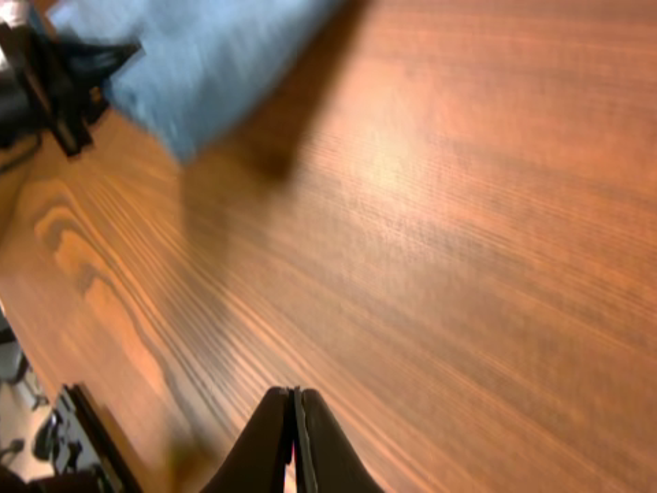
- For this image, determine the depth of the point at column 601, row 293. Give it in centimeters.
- 25.3 cm.
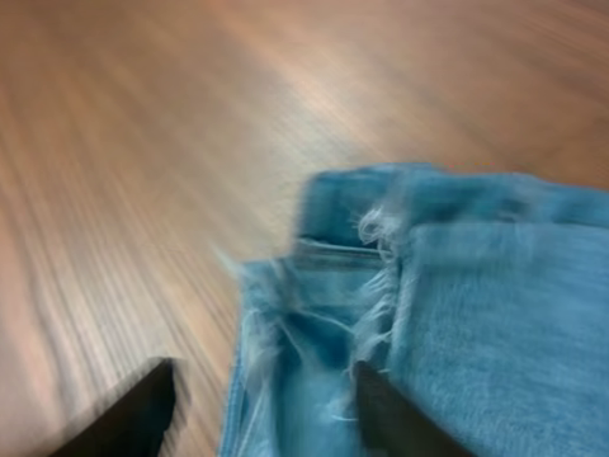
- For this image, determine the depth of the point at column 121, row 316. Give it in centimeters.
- 26.1 cm.
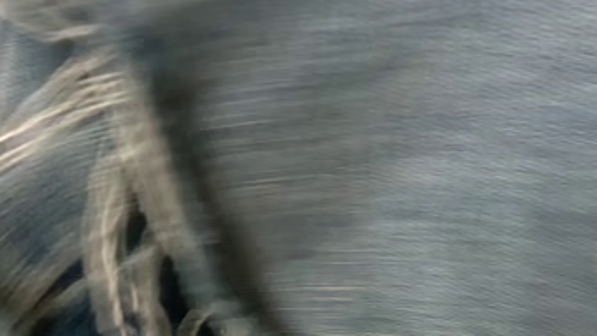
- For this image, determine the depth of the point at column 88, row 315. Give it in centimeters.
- 13.6 cm.
